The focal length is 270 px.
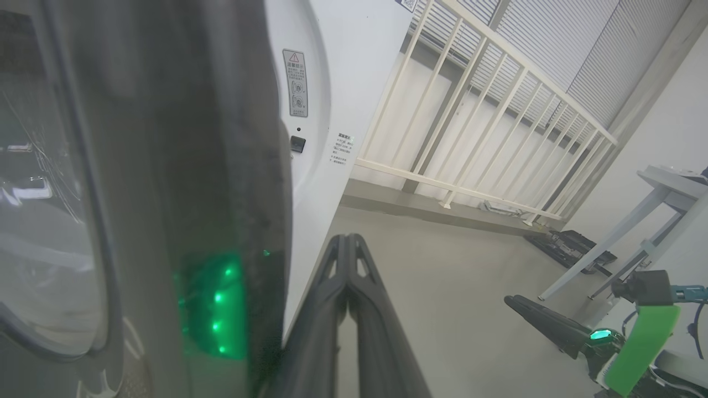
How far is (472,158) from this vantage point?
53.23 inches

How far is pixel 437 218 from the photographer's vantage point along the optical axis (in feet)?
4.809

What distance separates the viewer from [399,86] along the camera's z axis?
1134 millimetres

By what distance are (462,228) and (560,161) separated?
2.225ft

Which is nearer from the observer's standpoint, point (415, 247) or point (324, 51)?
point (324, 51)

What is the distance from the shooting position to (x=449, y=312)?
0.906m

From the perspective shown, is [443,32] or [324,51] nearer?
[324,51]

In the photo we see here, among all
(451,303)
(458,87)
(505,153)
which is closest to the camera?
(451,303)

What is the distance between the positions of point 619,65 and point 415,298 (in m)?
1.706

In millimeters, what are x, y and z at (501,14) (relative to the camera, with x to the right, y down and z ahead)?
(624, -746, 1121)

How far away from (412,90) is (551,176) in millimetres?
1063

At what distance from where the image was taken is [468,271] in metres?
1.175

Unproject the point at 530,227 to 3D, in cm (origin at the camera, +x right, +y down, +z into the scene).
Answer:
(110.4, 22.0, 168.8)

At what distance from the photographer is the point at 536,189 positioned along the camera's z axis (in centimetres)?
160.3

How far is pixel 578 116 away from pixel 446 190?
77.9 cm

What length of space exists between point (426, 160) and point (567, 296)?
93.4 centimetres

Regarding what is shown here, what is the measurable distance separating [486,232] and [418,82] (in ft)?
3.278

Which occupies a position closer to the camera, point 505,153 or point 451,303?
point 451,303

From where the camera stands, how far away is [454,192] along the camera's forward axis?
1446 millimetres

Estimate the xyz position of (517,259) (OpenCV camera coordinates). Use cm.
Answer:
(87.2, 35.9, 144.2)

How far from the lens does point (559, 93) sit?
1.249 meters

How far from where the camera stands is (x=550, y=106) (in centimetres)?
132.4

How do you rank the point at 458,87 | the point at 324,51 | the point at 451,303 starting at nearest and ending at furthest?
the point at 324,51 → the point at 451,303 → the point at 458,87
